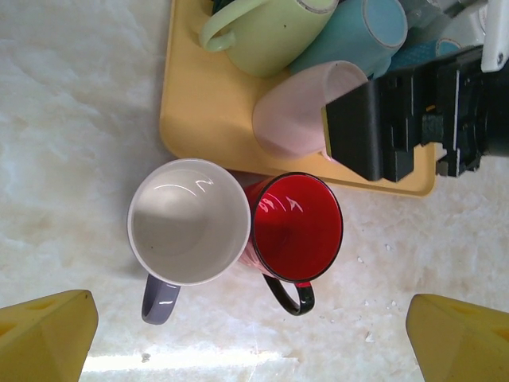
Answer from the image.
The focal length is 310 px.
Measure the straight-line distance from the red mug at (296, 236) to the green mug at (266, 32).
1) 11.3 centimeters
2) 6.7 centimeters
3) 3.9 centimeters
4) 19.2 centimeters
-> 4
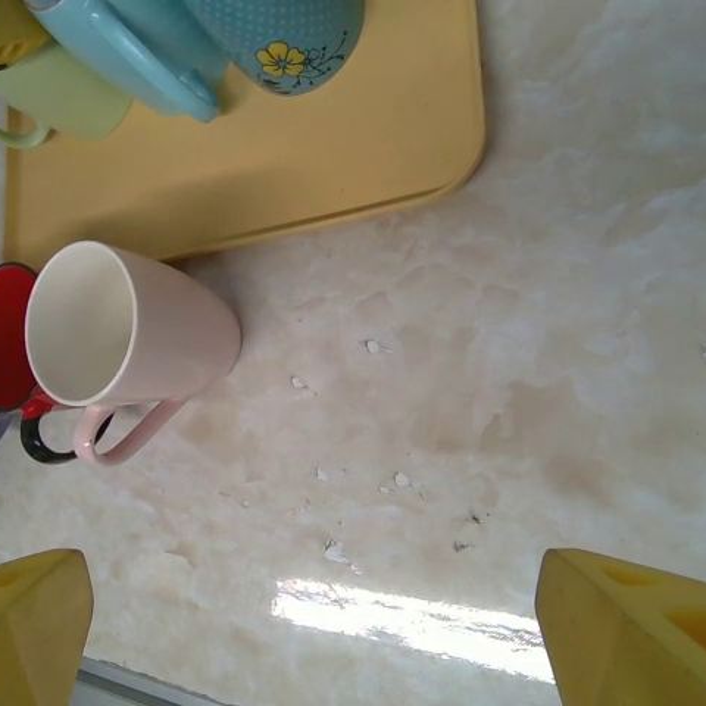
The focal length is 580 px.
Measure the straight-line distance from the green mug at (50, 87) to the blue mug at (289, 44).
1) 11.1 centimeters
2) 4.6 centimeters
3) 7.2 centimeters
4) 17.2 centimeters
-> 4
